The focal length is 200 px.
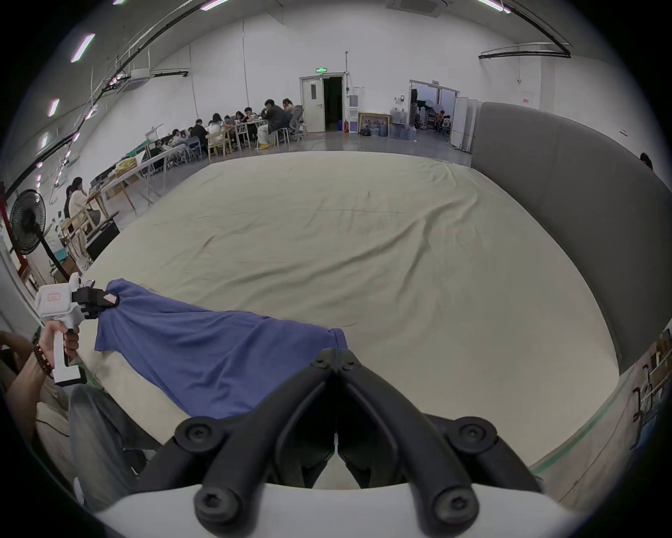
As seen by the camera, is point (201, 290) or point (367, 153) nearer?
point (201, 290)

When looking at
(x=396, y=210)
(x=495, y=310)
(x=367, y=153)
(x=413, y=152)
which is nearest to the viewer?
(x=495, y=310)

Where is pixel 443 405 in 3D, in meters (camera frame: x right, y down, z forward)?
(0.140, 0.177, 0.194)

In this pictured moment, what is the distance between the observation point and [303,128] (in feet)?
17.46

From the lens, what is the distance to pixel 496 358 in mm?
226

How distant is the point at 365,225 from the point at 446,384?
38.0 centimetres

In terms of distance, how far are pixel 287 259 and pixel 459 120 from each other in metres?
7.41

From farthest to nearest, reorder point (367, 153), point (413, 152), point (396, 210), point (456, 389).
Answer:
point (413, 152) → point (367, 153) → point (396, 210) → point (456, 389)

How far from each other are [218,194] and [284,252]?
1.788 feet

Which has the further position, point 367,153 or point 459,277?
point 367,153

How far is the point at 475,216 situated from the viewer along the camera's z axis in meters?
0.53

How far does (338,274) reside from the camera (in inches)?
14.25

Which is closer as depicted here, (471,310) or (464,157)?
(471,310)

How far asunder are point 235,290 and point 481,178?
1.28 metres

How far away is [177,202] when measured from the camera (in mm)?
705

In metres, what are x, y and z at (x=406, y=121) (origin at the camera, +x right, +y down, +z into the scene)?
(2.251, -4.710, 4.941)

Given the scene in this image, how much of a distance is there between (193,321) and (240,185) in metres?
0.68

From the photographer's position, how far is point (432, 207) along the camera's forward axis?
55.1 centimetres

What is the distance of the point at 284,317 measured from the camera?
11.73 inches

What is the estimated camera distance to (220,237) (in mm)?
462

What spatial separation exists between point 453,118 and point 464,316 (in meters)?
7.75

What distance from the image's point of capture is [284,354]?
23.8 cm

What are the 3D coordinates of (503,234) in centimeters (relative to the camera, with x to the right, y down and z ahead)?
(51.6, -10.8, 46.3)
